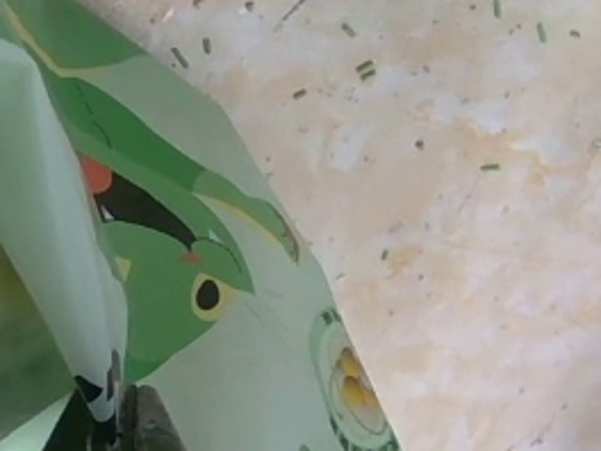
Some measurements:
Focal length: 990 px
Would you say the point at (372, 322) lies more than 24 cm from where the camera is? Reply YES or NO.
YES
